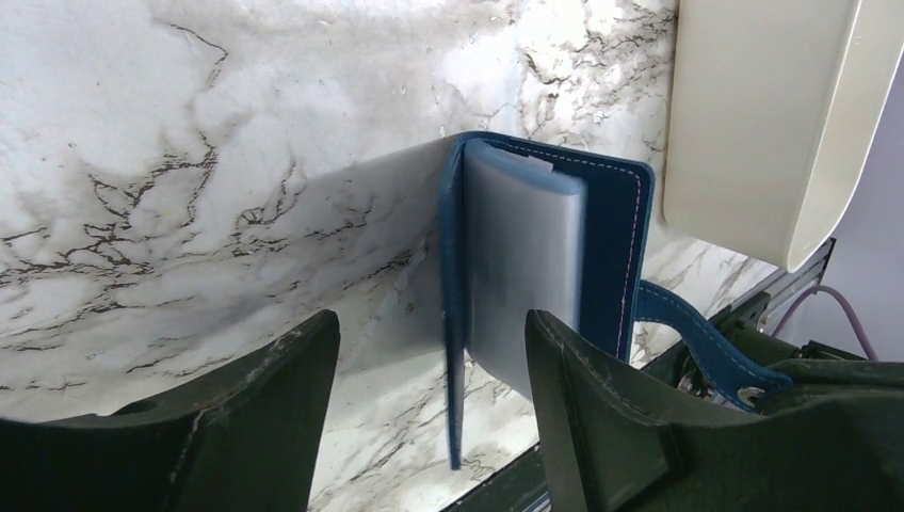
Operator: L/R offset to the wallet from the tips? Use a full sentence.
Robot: The left-right offset of the wallet with respect to the end effector is 1.4 inches right.
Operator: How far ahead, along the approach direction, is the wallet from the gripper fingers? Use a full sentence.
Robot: The wallet lies ahead of the gripper tips, along the gripper axis, by 1.0 inches.
